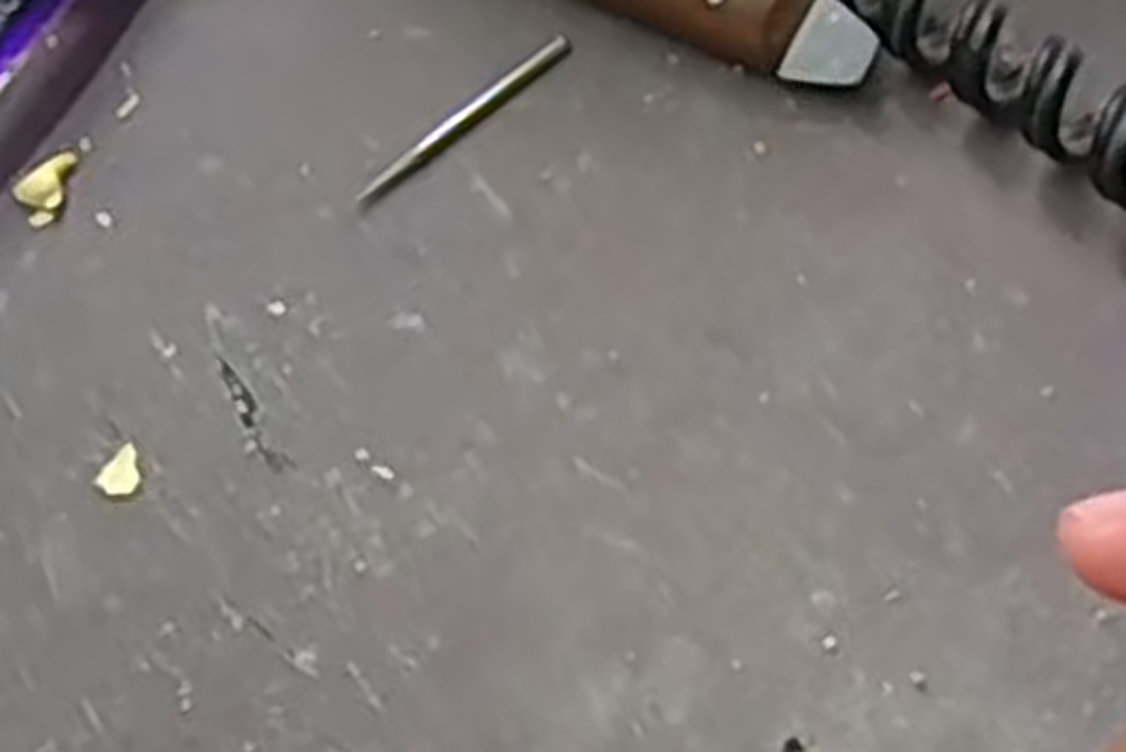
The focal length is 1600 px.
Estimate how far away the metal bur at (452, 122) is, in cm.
25.1
